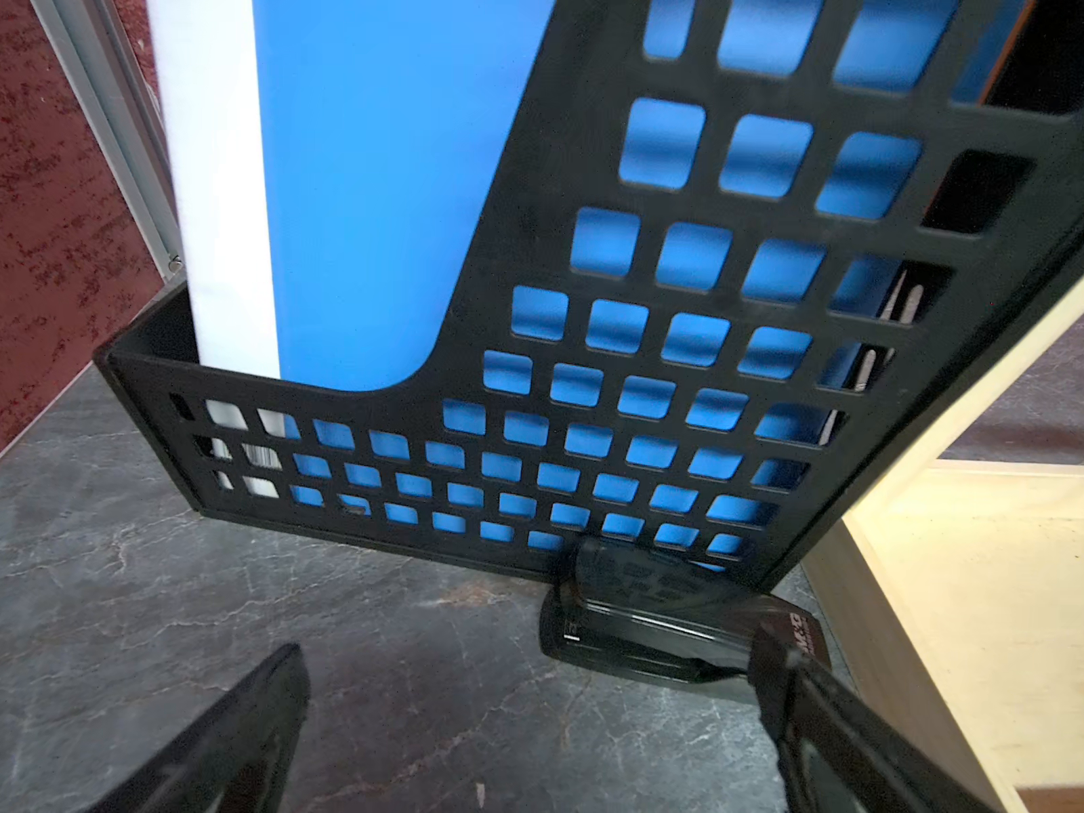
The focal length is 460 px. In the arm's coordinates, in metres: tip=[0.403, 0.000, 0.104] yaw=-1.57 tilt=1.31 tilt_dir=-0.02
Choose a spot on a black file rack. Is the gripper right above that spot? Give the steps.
Black file rack: pixel (591, 421)
Spot straight below the gripper: (508, 777)
Gap right in the image ≈ 0.017 m
Gap up in the image ≈ 0.064 m
Image right, in the arm's axes = (cos(yaw), sin(yaw)) = (cos(-1.57), sin(-1.57)) = (0.001, -1.000)
Image up, in the arm's axes = (-sin(yaw), cos(yaw)) = (1.000, 0.001)
Move = gap right * image right + gap up * image up = 0.017 * (0.001, -1.000) + 0.064 * (1.000, 0.001) = (0.064, -0.017) m
Goal = tip + move = (0.403, 0.000) + (0.064, -0.017) = (0.467, -0.017) m
Distance to move = sqrt(0.064^2 + (-0.017)^2) = 0.066 m
Lined up (within 0.02 m)? 0.066 >= 0.02, so no
